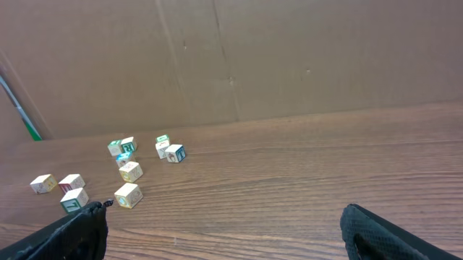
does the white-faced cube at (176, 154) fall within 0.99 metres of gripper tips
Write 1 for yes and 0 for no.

1

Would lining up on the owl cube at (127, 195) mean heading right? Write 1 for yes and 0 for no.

0

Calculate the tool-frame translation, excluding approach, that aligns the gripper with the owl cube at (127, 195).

The sideways and vertical offset from the gripper's axis to the owl cube at (127, 195) is 0.175 metres to the left and 0.197 metres down.

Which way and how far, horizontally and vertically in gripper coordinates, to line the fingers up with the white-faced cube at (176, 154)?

You'd move 0.118 metres to the left and 0.190 metres down.

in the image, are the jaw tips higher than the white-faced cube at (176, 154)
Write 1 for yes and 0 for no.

0.

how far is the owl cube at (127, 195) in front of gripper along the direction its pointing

Close to 0.242 metres.

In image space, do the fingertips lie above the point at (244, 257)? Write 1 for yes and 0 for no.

1.

